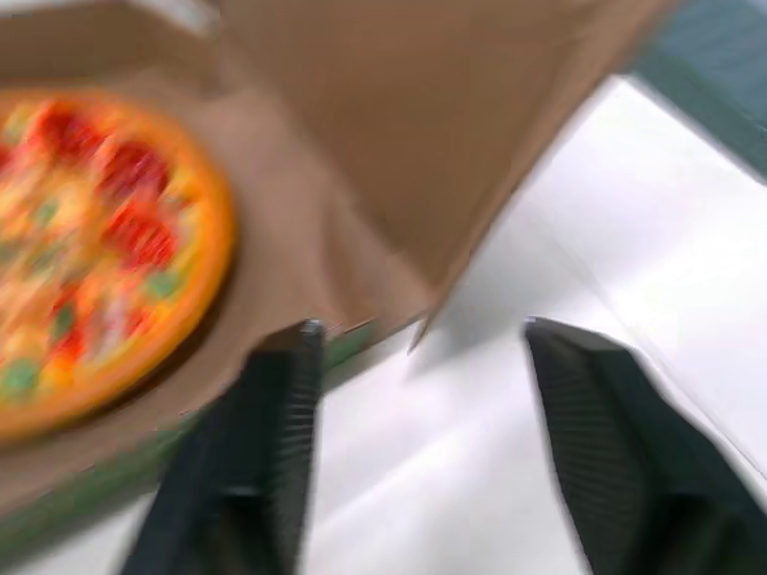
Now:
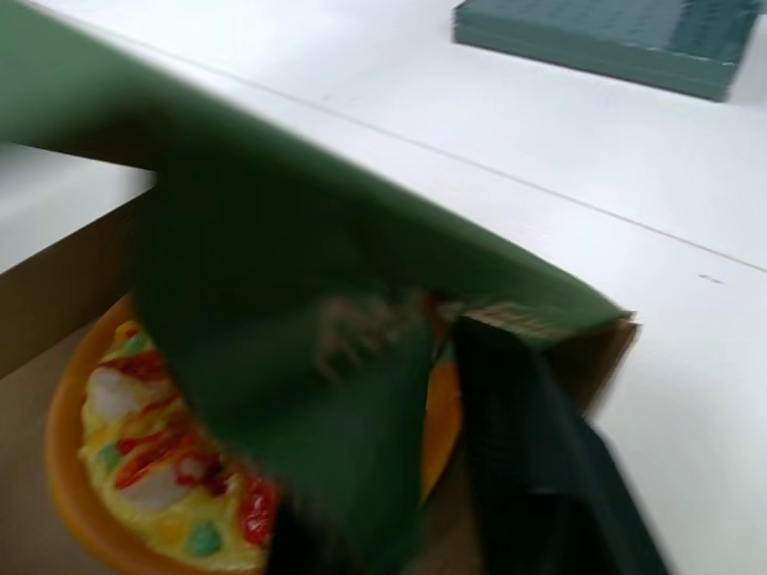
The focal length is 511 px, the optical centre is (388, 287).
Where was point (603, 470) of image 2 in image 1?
on the gripper
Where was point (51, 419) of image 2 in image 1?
out of view
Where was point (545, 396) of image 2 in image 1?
on the gripper
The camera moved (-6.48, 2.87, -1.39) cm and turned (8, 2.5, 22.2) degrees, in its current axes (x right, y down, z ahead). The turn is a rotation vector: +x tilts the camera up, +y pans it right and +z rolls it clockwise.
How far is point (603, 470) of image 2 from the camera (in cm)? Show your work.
In image 1: it moves with the camera, so can't triangulate
Depth by eye ≈ 6.4 cm
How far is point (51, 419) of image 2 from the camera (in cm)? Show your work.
In image 1: out of view, so can't triangulate
Depth by eye ≈ 19.1 cm
